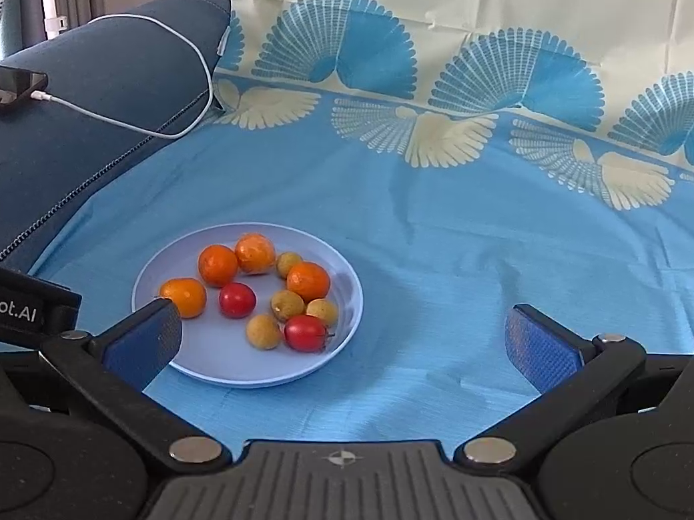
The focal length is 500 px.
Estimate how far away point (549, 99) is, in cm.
70.5
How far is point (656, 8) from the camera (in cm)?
63.3
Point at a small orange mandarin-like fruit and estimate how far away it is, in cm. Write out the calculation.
Location: (217, 263)
Endpoints: (217, 244), (217, 287)
Apparent span = 287 - 244 = 43 px
Real span ~ 3.9 cm
Depth = focal length * real span / apparent span = 500 * 3.9 / 43 = 45.3 cm
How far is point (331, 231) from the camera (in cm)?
53.7
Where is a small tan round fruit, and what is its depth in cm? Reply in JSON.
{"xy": [261, 329], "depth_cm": 38.5}
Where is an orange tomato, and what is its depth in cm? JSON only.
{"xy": [187, 293], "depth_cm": 39.9}
